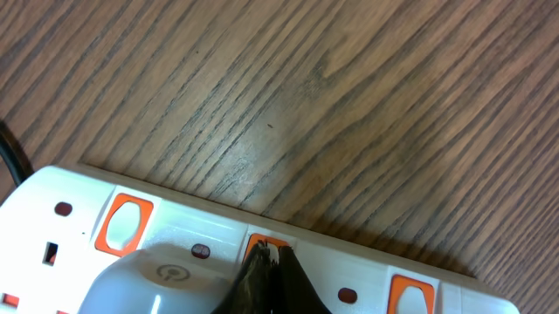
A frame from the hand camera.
The camera is separated from pixel (49,126) by 0.13 m.
Pixel (28,103) lies at roughly 0.14 m from the camera.
Relative to the camera, pixel (85,177) sits at a depth of 0.11 m.
Between pixel (505,79) and pixel (85,177), the distance is 0.18 m.
Measured from the camera, pixel (314,28) is 0.13 m away.
Pixel (75,298) lies at roughly 0.11 m from the camera.
Pixel (505,79) appears at a camera distance of 0.12 m.
Taking depth into account, pixel (75,298) and pixel (28,103) are 0.10 m apart.
